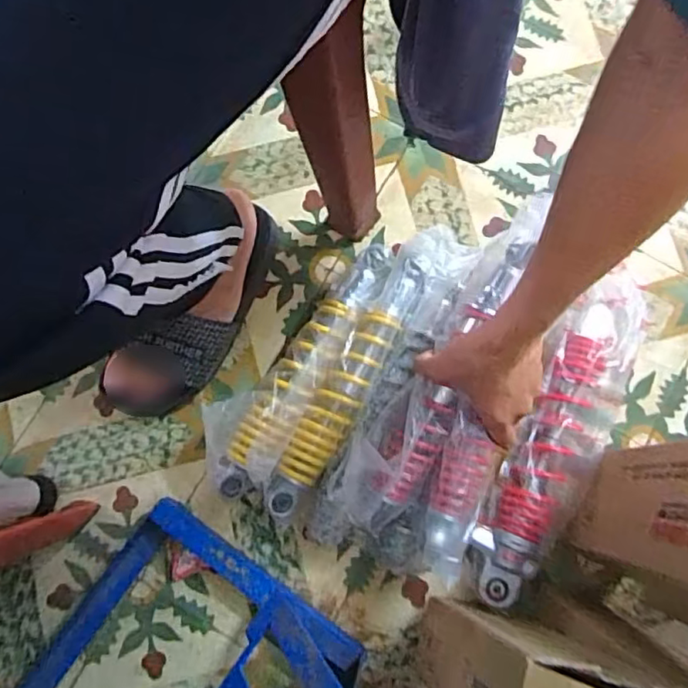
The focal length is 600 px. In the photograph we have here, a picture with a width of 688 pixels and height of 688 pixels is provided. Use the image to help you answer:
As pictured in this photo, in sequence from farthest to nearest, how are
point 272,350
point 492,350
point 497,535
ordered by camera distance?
point 272,350
point 497,535
point 492,350

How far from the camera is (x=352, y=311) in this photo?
637 mm

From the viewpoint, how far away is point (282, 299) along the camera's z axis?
688mm

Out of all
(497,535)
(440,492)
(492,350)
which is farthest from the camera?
(497,535)

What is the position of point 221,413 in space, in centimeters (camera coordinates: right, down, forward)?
(-12.2, 7.0, 60.4)

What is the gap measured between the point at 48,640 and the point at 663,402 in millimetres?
687

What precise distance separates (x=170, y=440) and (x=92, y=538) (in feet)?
0.413

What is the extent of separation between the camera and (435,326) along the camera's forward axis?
25.15 inches

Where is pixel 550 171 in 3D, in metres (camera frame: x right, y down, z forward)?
(0.239, -0.200, 0.700)

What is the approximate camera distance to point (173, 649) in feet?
1.999

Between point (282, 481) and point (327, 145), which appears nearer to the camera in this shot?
point (327, 145)

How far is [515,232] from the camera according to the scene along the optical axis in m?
0.558

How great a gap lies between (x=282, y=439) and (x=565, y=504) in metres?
0.286

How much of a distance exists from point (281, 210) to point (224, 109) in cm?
43.8

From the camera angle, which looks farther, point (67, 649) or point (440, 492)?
point (67, 649)

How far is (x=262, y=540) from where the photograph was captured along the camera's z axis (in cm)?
63.5

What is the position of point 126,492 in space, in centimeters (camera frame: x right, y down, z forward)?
(-23.3, 15.8, 64.4)

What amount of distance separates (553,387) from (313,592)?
32.5 cm

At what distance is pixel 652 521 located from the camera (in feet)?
1.459

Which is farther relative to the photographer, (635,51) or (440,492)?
(440,492)

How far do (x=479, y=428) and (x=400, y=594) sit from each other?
205 mm

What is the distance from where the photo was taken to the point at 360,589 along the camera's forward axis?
625mm

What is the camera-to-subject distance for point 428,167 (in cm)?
71.0
